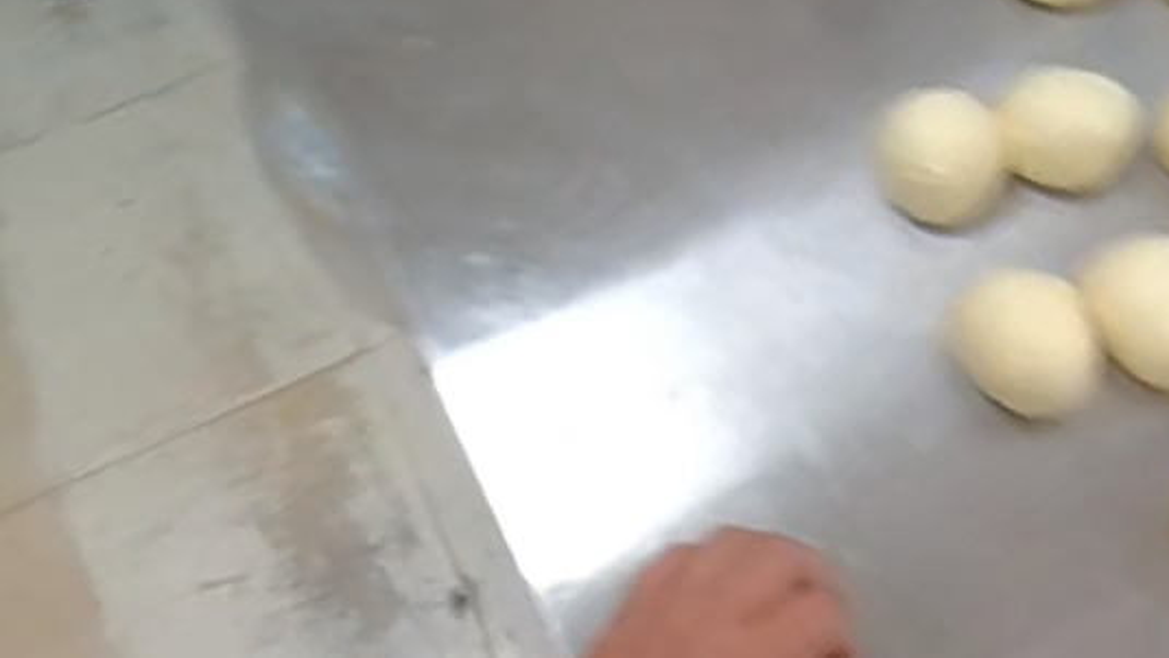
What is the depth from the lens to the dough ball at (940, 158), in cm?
56.2
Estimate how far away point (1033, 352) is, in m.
0.491
